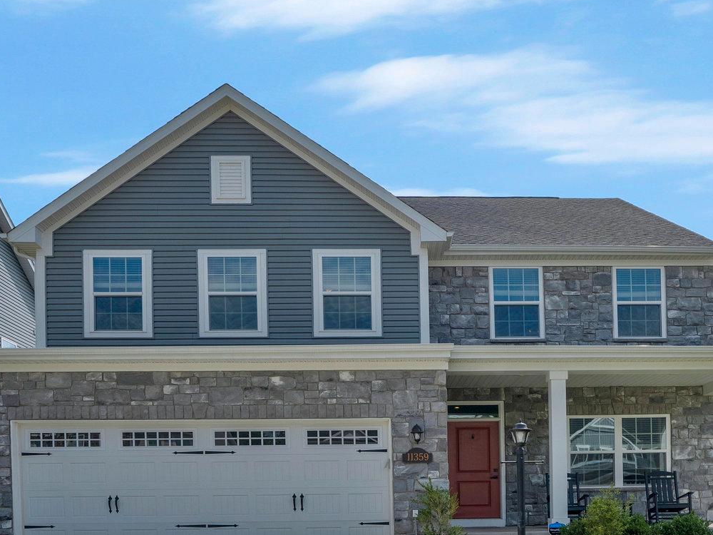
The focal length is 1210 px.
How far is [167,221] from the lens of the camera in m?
19.5

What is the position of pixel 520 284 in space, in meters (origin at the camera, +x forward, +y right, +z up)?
(21.46, 2.93, -0.31)

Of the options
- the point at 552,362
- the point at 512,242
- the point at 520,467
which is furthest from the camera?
the point at 512,242

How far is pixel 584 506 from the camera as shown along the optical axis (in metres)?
20.2

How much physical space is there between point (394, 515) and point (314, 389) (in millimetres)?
2150

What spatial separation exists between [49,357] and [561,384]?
7.55 metres

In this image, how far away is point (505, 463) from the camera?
18.6 m

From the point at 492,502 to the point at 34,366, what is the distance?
8745mm

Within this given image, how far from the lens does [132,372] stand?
1734 centimetres

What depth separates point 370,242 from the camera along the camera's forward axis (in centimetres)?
1953

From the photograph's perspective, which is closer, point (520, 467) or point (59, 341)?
point (520, 467)

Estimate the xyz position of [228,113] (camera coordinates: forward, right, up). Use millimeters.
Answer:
(19776, -2066, 2488)

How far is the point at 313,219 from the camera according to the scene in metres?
19.6

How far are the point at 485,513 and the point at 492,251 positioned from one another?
15.6 feet

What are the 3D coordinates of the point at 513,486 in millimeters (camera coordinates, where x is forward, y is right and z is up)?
(21450, 2807, -3918)

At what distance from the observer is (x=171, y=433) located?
1746cm

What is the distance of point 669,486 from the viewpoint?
760 inches

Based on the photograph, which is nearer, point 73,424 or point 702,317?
point 73,424

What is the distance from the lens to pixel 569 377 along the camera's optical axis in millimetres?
20040

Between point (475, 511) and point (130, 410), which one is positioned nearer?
point (130, 410)

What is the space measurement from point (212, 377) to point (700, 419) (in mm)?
9589

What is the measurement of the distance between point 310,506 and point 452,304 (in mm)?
5406

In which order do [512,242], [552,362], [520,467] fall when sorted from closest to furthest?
[520,467] → [552,362] → [512,242]
